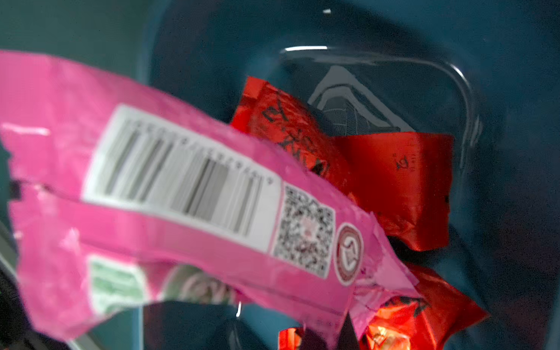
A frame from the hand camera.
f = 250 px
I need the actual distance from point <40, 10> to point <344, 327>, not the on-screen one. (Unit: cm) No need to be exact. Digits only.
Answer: 31
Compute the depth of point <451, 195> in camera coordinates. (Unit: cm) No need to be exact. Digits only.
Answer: 13
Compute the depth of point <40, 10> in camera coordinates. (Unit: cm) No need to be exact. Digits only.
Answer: 24
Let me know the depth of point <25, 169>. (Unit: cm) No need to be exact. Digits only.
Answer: 5
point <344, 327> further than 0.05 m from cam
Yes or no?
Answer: yes
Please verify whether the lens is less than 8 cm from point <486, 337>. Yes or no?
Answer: no
